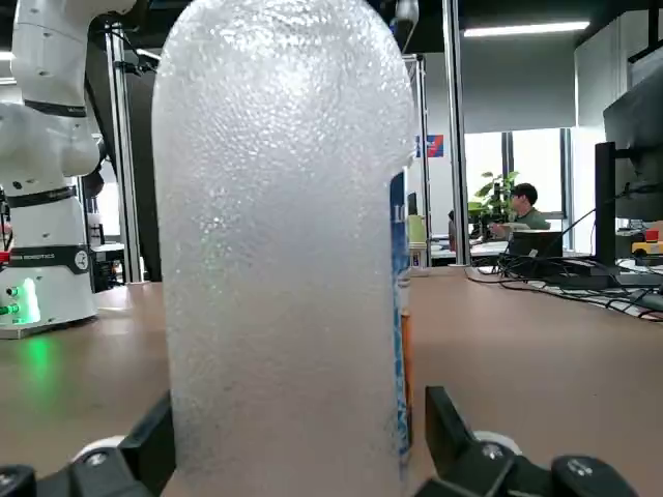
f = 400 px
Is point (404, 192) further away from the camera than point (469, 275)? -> no
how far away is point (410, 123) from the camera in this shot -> ~129mm
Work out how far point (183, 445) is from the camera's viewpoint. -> ~119mm
